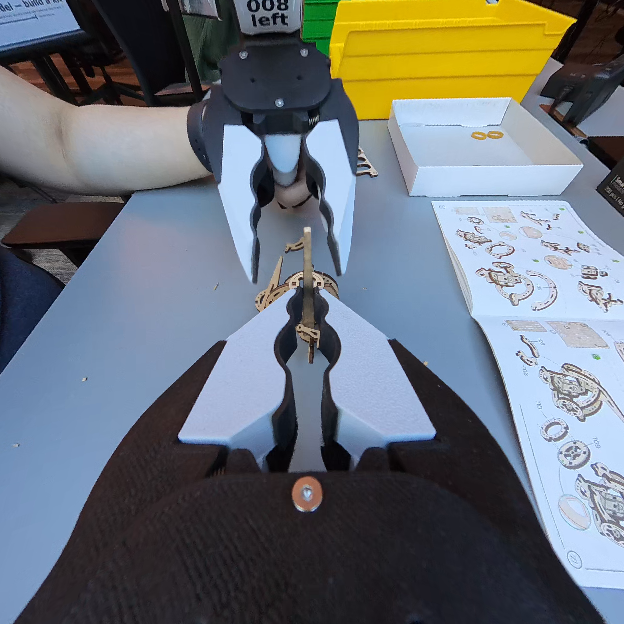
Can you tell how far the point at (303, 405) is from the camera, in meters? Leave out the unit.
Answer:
0.173
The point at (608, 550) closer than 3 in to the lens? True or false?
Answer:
False
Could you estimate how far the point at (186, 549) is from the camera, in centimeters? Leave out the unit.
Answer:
4.3
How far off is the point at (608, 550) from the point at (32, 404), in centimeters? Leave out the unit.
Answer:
34.3
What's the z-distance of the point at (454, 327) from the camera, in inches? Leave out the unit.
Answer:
8.0
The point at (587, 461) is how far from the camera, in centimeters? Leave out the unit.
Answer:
14.8
